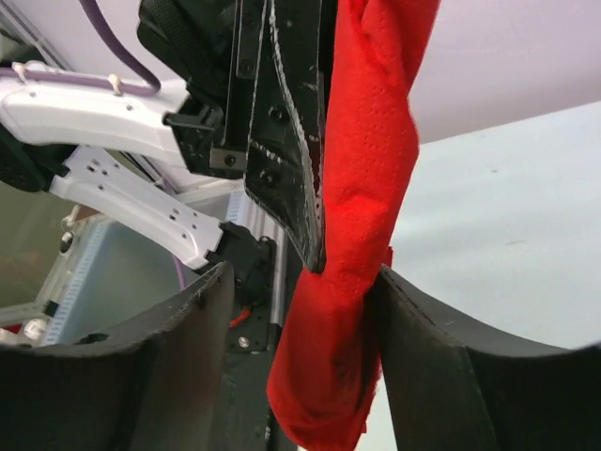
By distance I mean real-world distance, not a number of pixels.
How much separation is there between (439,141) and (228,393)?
55.3 centimetres

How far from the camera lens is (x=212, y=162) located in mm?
187

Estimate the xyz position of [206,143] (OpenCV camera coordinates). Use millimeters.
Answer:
(-76, -65, 282)

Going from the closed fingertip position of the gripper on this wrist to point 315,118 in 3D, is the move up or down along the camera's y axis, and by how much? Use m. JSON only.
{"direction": "up", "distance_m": 0.057}

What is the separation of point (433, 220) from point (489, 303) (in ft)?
0.512

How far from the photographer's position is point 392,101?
0.085 meters

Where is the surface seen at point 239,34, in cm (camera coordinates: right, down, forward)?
(-2.7, -8.2, 15.5)

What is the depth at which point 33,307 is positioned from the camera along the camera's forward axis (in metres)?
0.763

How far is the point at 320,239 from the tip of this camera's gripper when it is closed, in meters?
0.040

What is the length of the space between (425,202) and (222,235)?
0.332 meters

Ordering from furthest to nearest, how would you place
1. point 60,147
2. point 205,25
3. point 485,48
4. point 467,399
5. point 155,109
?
1. point 485,48
2. point 60,147
3. point 155,109
4. point 205,25
5. point 467,399

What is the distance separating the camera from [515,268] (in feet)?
1.592

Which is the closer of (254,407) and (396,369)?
(396,369)

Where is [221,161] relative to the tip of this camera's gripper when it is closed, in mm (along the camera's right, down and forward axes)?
(-41, -50, 36)

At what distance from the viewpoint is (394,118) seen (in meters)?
0.087

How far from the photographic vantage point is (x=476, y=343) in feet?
0.232

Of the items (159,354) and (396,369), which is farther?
(396,369)

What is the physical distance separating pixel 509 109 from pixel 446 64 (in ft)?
0.532

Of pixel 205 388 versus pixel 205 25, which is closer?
pixel 205 388

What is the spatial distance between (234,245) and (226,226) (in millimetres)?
28

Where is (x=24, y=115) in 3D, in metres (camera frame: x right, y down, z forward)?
(-0.246, -0.099, 0.319)

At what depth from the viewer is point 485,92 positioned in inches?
25.68

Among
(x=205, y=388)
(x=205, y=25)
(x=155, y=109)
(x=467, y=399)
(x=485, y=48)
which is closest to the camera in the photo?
(x=467, y=399)

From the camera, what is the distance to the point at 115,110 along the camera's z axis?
30.0 cm

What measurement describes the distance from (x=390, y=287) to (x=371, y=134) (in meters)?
0.052

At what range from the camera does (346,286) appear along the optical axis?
0.108 meters

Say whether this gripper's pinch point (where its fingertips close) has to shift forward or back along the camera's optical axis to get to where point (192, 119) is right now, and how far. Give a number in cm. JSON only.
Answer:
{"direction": "forward", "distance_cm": 12.9}
